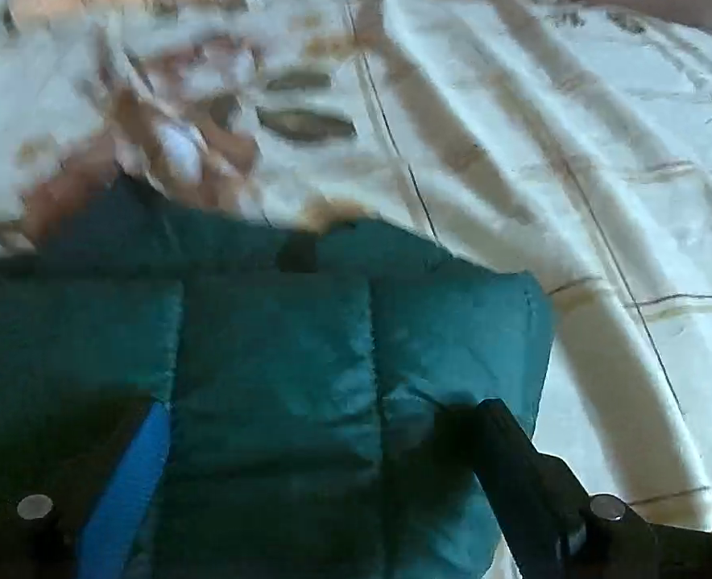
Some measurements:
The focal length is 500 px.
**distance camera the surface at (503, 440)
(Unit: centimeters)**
About 9.8 centimeters.

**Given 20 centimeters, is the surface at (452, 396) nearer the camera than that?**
Yep.

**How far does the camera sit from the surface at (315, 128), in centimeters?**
About 29.4 centimeters.

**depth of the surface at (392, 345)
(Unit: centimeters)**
About 12.4 centimeters.

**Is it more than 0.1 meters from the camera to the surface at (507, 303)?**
Yep.

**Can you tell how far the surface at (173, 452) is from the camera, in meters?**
About 0.109 meters.

